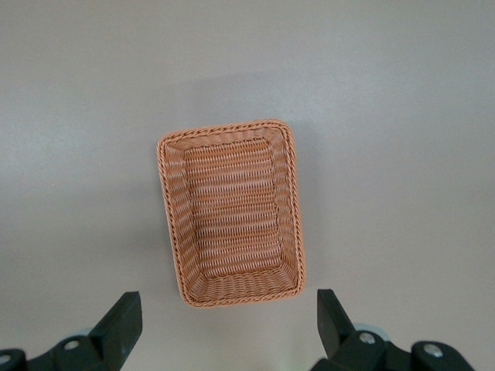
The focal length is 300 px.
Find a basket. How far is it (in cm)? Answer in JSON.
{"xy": [227, 175], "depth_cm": 59.3}
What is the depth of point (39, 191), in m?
0.607
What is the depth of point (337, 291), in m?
0.631
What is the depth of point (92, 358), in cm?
9.3
